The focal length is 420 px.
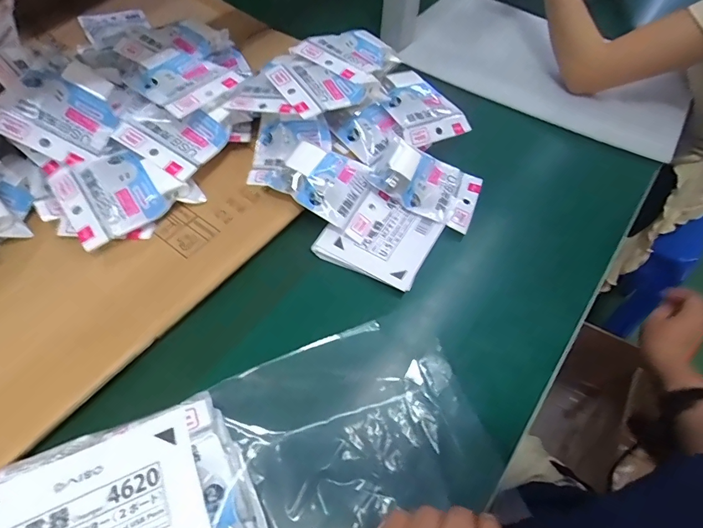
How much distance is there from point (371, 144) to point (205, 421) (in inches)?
14.52

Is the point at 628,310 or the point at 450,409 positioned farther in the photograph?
the point at 628,310

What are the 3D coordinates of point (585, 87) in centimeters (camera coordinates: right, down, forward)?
(38.2, -28.8, 69.0)

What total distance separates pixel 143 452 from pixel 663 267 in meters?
0.950

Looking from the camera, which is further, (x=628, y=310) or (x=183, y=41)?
(x=628, y=310)

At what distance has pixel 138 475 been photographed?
282 millimetres

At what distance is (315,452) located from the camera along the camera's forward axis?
36.6cm

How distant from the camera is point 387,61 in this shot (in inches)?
22.34

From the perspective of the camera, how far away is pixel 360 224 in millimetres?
474

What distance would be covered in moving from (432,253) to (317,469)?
246mm

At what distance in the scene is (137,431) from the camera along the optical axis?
11.79 inches

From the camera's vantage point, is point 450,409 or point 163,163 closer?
point 450,409

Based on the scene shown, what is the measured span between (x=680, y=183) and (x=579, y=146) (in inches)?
10.93

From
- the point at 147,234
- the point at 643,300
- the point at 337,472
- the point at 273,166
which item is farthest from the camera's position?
the point at 643,300

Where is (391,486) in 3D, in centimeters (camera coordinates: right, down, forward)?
(3.3, 18.4, 35.0)

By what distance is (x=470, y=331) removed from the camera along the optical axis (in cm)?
42.9

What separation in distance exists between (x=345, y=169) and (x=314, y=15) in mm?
540

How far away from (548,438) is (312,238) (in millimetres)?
882

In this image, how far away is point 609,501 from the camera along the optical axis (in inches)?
12.64

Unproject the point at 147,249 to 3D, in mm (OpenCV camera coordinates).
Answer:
(-215, -15, 446)

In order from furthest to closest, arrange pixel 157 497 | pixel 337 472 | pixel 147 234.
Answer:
pixel 147 234, pixel 337 472, pixel 157 497

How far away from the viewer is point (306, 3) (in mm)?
848

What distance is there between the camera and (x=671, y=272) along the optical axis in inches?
33.63
